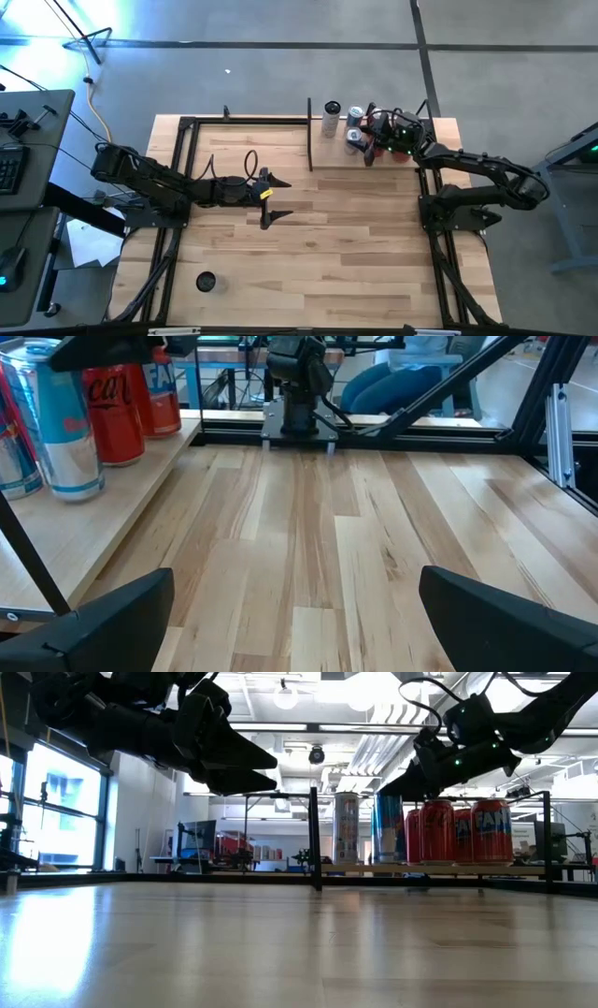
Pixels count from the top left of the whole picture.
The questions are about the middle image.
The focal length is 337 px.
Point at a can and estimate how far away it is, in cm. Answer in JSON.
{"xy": [59, 434], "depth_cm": 29.6}
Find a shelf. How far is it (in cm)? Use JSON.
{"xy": [143, 490], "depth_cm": 36.3}
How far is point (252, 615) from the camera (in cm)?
27.9
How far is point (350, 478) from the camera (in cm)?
48.0
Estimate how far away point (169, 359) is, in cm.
43.5
